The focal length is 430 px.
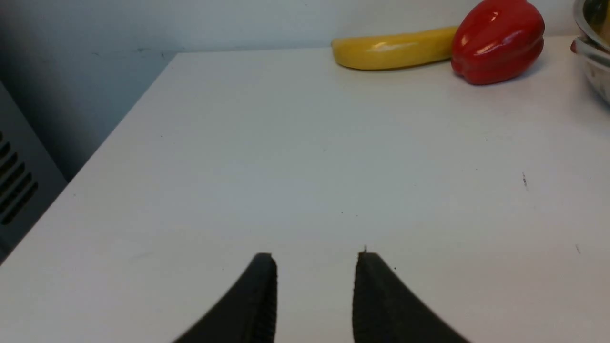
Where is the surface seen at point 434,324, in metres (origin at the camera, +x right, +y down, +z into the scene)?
(0.024, 0.028, 0.080)

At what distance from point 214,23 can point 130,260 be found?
0.358 meters

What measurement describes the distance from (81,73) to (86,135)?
121 mm

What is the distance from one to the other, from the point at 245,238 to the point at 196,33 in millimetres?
360

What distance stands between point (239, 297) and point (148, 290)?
227 millimetres

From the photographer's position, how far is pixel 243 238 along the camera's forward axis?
318 mm

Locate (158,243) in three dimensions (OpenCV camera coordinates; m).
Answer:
(-0.111, 0.050, 0.323)

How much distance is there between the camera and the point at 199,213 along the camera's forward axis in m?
0.342

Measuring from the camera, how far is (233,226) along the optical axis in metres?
0.328

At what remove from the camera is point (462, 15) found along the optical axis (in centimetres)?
51.6

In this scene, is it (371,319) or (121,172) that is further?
(121,172)

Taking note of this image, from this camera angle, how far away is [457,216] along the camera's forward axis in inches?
12.31

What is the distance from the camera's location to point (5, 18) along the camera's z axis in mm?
586

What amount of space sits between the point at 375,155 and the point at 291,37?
0.257 meters

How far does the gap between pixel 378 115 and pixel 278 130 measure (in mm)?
99

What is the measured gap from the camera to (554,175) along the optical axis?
335 mm

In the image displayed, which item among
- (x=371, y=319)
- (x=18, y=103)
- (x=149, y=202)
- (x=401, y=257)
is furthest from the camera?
(x=18, y=103)

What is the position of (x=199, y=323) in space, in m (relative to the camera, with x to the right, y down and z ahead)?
(-0.020, 0.027, 0.080)

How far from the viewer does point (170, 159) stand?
1.319 ft

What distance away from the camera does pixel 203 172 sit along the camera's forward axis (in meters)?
0.382

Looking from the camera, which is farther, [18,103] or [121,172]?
[18,103]

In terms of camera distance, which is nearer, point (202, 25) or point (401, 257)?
point (401, 257)

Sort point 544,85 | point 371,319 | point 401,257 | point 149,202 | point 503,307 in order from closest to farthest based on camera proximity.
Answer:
point 371,319 → point 503,307 → point 401,257 → point 149,202 → point 544,85
